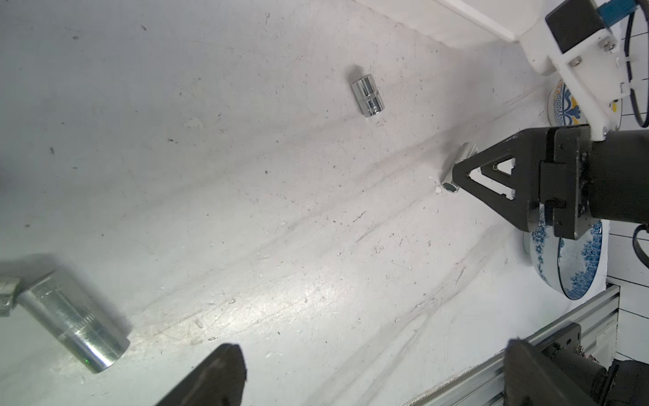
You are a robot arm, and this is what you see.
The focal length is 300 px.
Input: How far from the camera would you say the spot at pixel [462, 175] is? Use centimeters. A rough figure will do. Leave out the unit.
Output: 24
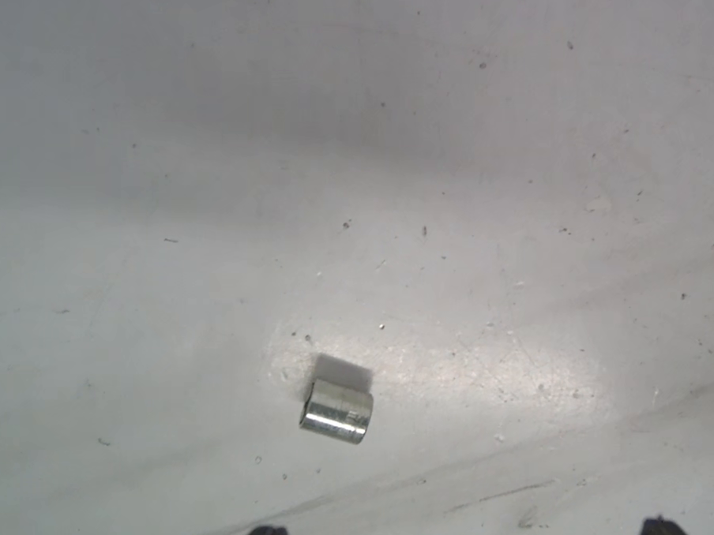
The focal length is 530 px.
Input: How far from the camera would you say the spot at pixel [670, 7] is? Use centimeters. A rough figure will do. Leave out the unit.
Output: 15
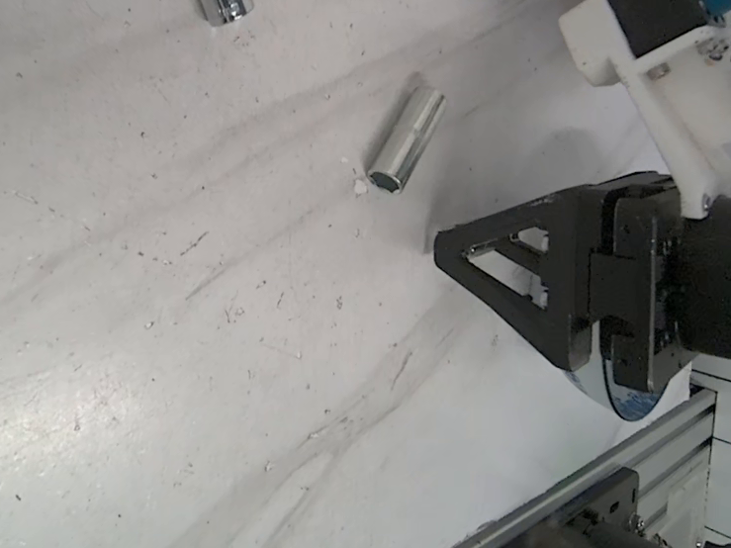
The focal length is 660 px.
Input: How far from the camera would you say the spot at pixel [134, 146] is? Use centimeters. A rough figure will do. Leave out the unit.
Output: 21
